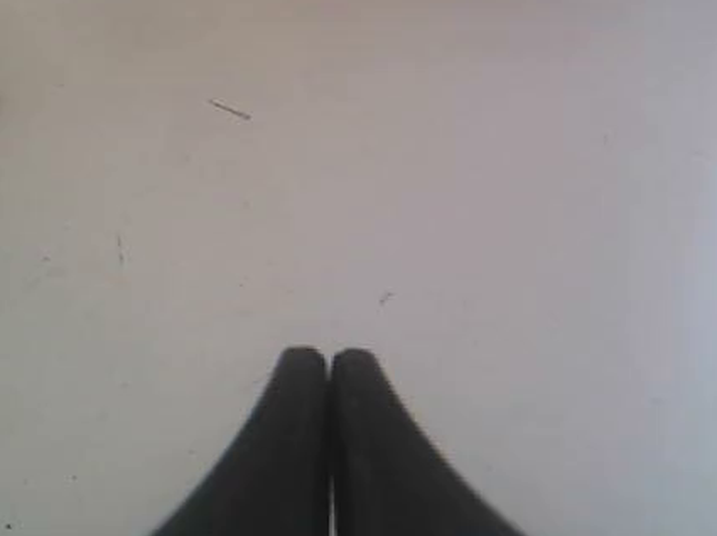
Input: Quick one: depth of the point at 613,290 (centimetres)? Round it.
Output: 34
Input: Is it the point at 270,105 or the point at 210,270 that's closer to the camera?
Output: point at 210,270
Input: the camera and the point at 5,260 more than 80 cm apart? (yes/no)
Output: No
Input: Range to the point at 147,434 (centimetres)? Round it.
Output: 30
